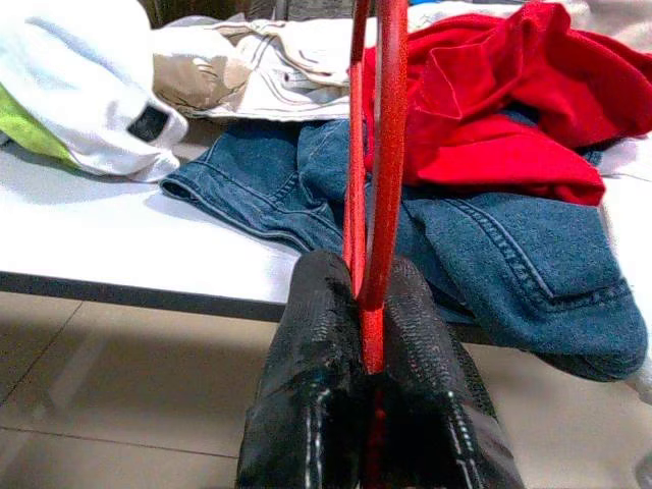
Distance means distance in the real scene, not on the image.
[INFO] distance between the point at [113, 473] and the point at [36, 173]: 75.9 centimeters
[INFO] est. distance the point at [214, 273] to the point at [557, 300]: 18.2 centimeters
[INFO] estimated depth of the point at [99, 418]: 89.4 centimeters
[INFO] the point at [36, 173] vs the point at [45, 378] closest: the point at [36, 173]
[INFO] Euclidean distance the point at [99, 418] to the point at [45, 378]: 18.1 centimeters
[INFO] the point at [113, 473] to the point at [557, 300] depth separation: 63.0 centimeters
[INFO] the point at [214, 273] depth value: 24.2 centimeters
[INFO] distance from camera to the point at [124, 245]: 25.3 centimeters
